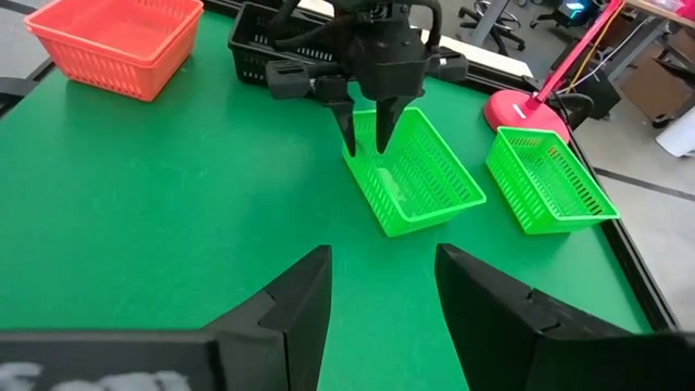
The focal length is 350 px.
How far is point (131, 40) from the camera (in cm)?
42.7
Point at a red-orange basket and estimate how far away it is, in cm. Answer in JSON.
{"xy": [104, 49], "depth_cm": 32.6}
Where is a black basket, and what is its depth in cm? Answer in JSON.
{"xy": [252, 50], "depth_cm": 40.7}
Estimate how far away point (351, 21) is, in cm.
27.1
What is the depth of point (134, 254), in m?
0.28
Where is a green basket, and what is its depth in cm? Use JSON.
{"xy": [418, 186], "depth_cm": 41.5}
